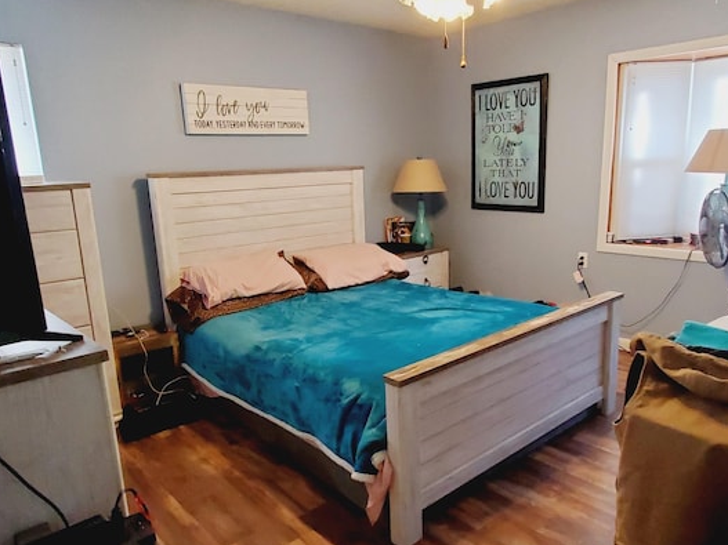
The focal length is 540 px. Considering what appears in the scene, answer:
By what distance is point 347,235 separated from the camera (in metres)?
4.10

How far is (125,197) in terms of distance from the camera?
3.25 m

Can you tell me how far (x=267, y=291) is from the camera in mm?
3229

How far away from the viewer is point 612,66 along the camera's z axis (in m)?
3.44

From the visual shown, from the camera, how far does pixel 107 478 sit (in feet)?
4.22

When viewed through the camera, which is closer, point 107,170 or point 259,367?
point 259,367

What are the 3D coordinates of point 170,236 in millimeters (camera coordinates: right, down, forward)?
(-1135, -211, 3269)

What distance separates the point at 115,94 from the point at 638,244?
11.1 feet

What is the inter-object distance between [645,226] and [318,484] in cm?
279

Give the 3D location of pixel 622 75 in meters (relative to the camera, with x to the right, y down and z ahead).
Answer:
(1.68, -1.28, 3.45)

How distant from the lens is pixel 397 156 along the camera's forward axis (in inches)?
179

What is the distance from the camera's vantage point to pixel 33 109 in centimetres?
290

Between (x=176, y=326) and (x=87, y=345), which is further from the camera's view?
(x=176, y=326)

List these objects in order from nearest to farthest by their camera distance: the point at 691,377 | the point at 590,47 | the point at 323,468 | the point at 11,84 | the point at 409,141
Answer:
the point at 691,377
the point at 323,468
the point at 11,84
the point at 590,47
the point at 409,141

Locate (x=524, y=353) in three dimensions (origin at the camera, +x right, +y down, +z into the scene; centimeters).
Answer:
(68, 34, 226)

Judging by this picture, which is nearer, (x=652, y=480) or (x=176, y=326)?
(x=652, y=480)

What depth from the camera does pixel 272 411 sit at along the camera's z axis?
242cm

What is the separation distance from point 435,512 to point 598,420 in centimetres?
117

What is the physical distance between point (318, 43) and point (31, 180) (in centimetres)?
210

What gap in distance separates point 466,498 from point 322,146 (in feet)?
8.92

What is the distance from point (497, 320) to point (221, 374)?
1.40 m

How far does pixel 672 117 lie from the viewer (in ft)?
11.4

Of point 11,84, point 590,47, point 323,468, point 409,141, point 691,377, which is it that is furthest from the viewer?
point 409,141
